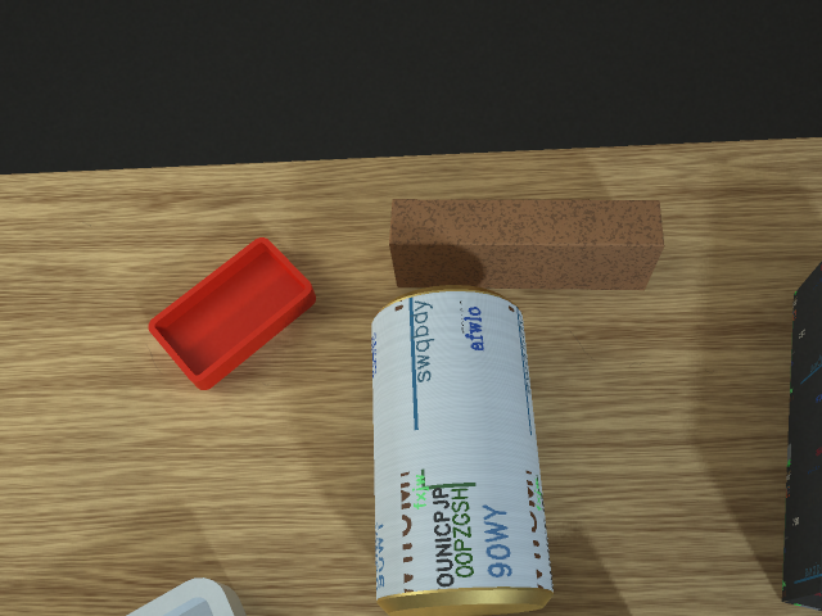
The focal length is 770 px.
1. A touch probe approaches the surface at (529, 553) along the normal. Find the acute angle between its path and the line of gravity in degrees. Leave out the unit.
47
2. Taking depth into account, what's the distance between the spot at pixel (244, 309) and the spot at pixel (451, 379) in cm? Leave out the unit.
13.5
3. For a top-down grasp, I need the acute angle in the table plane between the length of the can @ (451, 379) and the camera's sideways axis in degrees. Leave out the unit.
88
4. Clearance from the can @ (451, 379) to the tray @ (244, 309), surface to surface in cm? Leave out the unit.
4.7
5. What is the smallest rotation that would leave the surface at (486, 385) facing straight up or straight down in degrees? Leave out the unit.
24
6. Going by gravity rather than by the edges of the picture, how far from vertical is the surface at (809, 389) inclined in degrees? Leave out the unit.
0
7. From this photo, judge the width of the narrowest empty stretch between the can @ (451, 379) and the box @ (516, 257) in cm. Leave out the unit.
2.7
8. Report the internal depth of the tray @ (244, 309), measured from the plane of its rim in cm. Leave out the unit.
0.9
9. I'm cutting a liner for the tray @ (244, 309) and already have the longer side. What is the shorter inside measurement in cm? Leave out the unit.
3.7
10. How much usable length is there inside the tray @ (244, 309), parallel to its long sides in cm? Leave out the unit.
6.7
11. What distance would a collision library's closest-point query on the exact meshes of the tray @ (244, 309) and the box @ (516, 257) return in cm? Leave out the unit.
4.1
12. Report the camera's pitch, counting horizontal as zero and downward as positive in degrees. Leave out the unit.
64
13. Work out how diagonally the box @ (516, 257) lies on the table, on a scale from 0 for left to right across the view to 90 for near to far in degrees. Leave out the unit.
3
